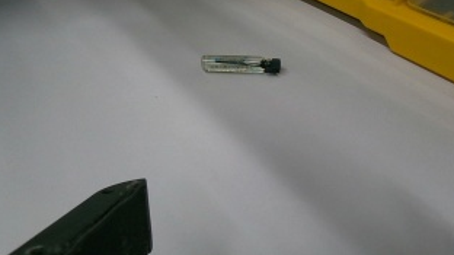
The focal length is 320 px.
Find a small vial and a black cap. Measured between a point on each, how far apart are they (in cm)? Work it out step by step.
Small vial: at (243, 64), depth ~ 20.6 cm
Black cap: at (271, 64), depth ~ 20.2 cm
Difference across the image ~ 1.8 cm
Depth difference = 20.6 - 20.2 = 0.4 cm
Straight-line distance = sqrt(difference across the image**2 + depth difference**2) = sqrt(1.8**2 + 0.4**2) = 1.8 cm
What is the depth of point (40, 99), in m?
0.210
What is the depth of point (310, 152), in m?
0.167
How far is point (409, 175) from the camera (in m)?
0.153
